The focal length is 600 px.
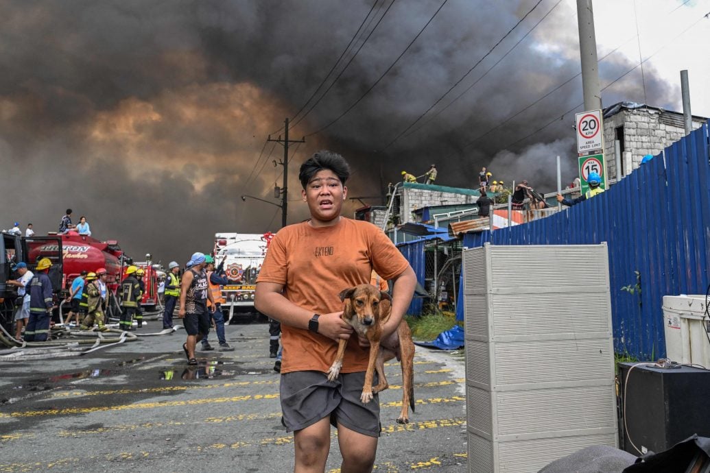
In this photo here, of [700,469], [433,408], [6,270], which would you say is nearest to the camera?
[700,469]

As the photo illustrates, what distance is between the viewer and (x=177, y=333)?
62.2 ft

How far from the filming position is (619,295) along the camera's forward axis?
8180 mm

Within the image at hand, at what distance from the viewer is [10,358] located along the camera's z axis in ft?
38.8

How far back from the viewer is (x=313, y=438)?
9.12 ft

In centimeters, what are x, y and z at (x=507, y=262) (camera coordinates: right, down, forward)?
(101, 18, 397)

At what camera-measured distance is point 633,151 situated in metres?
21.0

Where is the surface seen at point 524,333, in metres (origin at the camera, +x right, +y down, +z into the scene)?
(1.12, 0.64, 3.94)

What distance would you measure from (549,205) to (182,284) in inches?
571

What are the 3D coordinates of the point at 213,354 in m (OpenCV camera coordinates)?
(-3.02, 2.51, 12.68)

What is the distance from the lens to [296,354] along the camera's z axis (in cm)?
290

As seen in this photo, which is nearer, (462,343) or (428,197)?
(462,343)

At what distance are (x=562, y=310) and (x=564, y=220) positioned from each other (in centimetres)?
621

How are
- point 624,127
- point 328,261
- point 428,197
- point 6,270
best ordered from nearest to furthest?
point 328,261 < point 6,270 < point 624,127 < point 428,197

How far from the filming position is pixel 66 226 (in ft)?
80.6

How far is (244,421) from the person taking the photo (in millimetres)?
6348

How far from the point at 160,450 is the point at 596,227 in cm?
665

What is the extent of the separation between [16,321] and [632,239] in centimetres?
1485

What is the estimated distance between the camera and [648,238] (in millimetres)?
7371

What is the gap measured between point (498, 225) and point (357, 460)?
52.5 feet

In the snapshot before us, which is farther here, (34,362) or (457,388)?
(34,362)

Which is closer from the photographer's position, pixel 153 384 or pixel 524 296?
pixel 524 296

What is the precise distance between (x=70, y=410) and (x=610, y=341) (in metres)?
5.97
